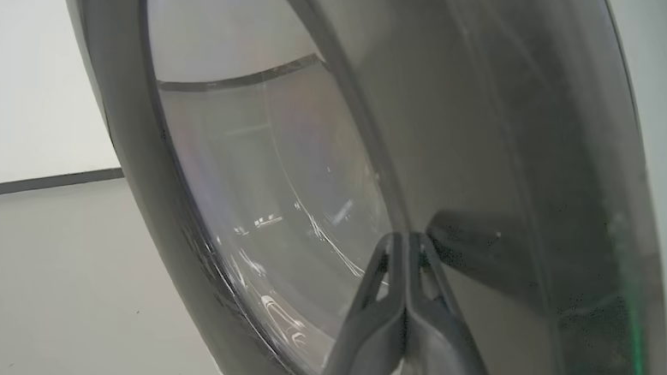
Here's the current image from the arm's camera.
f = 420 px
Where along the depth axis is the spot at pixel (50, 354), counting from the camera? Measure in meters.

0.879 meters

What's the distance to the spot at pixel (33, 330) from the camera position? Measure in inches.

37.5 inches

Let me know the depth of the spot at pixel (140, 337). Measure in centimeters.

87.8 centimeters

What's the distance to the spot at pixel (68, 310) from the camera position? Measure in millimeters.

993 millimeters

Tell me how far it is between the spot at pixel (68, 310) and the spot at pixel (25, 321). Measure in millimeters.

86 millimeters

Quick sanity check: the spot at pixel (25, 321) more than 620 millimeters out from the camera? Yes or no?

Yes

